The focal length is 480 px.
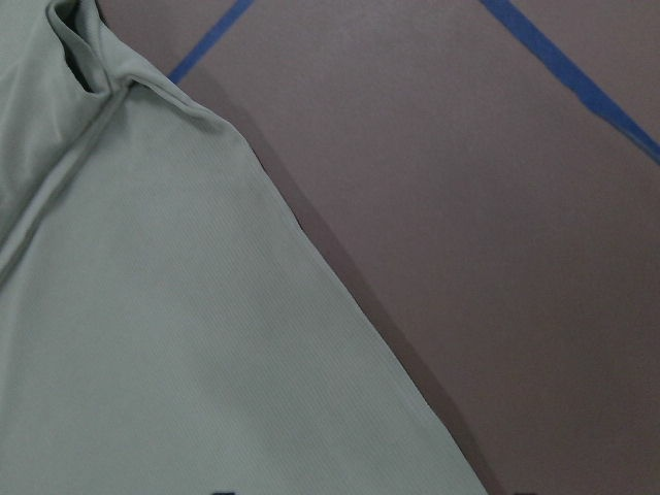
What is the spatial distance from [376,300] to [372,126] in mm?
96

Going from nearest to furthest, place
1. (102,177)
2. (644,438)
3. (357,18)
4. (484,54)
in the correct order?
(644,438) < (484,54) < (357,18) < (102,177)

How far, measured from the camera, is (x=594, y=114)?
224mm

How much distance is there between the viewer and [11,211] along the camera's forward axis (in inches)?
13.98

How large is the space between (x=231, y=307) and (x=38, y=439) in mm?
179

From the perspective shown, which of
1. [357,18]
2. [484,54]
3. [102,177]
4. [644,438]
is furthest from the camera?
[102,177]

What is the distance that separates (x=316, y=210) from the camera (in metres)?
0.27

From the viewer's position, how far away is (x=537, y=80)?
0.23 m

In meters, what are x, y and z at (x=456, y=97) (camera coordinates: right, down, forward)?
(0.065, -0.077, 0.248)

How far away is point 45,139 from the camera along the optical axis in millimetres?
348

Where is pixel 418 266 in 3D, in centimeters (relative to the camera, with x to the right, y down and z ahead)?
(4.5, 1.1, 24.9)

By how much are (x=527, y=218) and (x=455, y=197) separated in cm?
3.6

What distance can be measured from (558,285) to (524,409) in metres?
0.06

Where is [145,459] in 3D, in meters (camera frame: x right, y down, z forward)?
(-0.116, 0.133, 0.297)

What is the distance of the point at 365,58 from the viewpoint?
267 mm

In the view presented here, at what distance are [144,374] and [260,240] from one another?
0.379ft

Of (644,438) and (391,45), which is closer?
(644,438)

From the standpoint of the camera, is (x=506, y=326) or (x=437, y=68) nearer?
(x=506, y=326)

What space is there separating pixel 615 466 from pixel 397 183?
0.546 feet

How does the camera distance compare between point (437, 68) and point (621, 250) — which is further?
point (437, 68)

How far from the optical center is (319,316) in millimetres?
266

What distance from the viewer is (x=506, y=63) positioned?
0.24 m

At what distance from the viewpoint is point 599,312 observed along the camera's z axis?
218 mm
